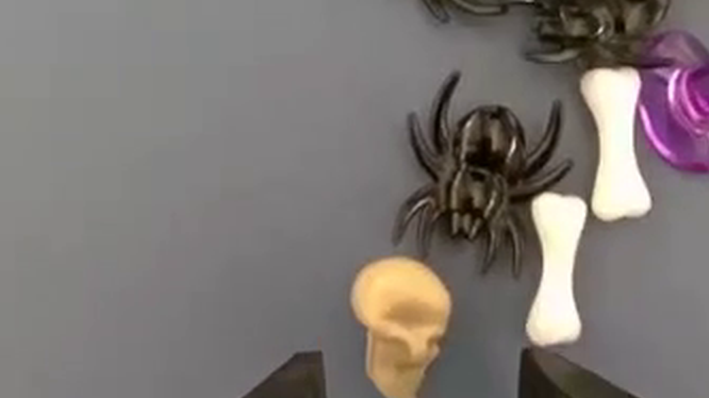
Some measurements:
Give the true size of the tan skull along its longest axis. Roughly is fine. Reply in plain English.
About 22 mm, I think.
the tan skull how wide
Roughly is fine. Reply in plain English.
Somewhere near 13 mm.
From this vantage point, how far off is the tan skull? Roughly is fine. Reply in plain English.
About 108 mm from the camera.
